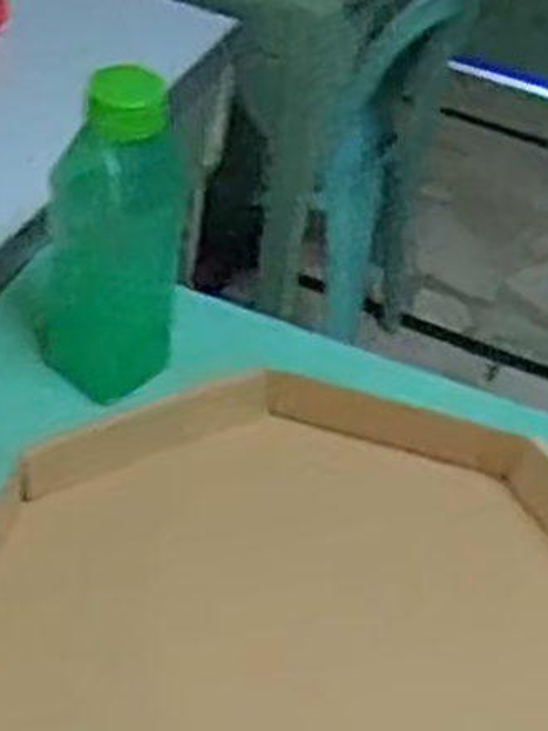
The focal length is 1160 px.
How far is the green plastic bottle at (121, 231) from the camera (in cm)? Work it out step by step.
Opposite edges: (127, 63), (102, 402)
True size ≈ 24.5 cm
Size in pixels = √((127 - 102)² + (402 - 63)²) = 340 px
Depth = focal length × true size / size in pixels = 1160 × 24.5 / 340 = 83.6 cm
